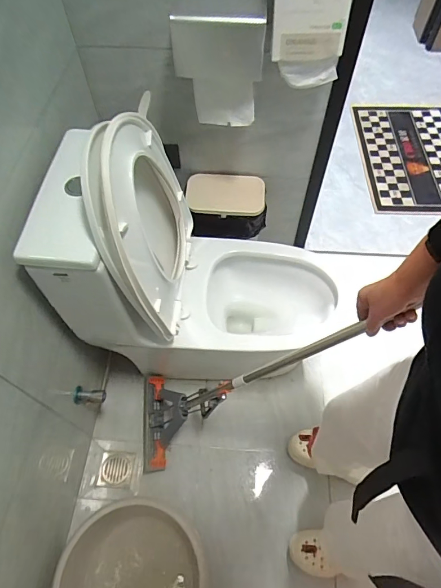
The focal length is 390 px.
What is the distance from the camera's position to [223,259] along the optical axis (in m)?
1.168

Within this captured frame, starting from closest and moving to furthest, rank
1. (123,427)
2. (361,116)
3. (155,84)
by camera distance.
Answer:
1. (155,84)
2. (123,427)
3. (361,116)

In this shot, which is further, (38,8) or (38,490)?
(38,490)

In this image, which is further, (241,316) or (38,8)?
(241,316)

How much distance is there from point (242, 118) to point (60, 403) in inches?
36.78

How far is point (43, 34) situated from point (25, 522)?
1220 millimetres

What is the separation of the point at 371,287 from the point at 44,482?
108.9 centimetres

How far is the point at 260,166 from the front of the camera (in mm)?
1257

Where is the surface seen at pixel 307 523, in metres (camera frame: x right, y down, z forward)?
(0.250, 0.662, 1.114)

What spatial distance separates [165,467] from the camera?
1.170 m

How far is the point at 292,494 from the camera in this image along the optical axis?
115.7cm

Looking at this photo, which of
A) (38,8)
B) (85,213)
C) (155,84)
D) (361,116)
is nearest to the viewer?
(85,213)

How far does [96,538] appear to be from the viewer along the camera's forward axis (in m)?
1.029

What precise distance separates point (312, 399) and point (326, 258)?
58.7 cm

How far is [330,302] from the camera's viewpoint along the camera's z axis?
1115 millimetres

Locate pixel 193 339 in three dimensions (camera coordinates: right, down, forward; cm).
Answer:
(-7.0, 11.8, 99.1)

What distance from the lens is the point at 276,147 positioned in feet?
3.938

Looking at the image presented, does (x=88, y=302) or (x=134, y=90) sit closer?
(x=88, y=302)

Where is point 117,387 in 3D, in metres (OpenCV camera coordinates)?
(-0.345, 0.313, 1.292)

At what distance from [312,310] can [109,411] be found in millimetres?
721

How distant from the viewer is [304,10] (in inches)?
32.21

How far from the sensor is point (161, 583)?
1008 mm

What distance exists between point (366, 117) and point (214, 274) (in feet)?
4.804
